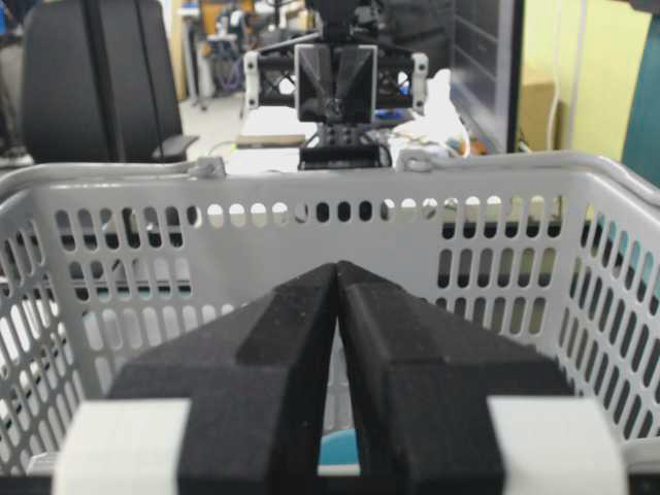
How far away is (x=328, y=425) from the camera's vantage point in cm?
51.6

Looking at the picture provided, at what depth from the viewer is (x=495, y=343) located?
94 mm

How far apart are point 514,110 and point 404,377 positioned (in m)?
0.944

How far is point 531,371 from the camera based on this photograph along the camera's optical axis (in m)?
0.083

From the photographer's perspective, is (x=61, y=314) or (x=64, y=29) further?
(x=64, y=29)

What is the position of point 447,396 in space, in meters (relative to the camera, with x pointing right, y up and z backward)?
(0.014, -0.017, -0.080)

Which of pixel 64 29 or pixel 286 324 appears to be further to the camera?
pixel 64 29

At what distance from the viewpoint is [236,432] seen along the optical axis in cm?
7.9

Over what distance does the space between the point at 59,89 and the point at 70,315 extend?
4.513ft

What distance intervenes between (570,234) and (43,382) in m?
0.378

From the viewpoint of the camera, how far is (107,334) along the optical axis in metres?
0.523

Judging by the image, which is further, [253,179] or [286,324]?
[253,179]

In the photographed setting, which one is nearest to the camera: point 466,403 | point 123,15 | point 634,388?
point 466,403

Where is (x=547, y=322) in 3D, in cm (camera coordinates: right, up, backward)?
(16.5, -4.8, -50.2)

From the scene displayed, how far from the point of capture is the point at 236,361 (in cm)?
8.7

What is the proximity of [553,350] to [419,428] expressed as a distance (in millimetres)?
455

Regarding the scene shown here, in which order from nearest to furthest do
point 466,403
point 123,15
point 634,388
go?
point 466,403
point 634,388
point 123,15

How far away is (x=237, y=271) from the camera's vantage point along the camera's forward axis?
0.489 metres

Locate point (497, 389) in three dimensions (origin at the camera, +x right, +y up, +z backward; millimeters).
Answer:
(21, -16, -80)

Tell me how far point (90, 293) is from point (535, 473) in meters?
0.464

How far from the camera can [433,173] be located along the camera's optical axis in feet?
1.526

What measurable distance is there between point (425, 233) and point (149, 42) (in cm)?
140.6

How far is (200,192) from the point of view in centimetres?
46.2
